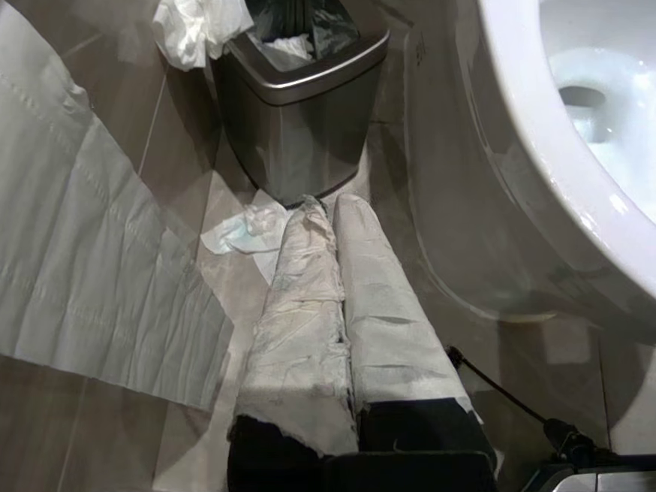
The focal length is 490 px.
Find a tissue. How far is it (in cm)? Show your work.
Pixel: (202, 17)
Opposite edges: (155, 36), (246, 7)
Span in the image = sqrt((246 - 155)^2 + (36 - 7)^2) = 96 px
Actual span ≈ 10.5 cm
Depth = focal length * actual span / span in the image = 490 * 10.5 / 96 = 53.6 cm
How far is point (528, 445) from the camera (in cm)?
68.9
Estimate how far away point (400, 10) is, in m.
0.991
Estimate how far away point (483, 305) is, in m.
0.739
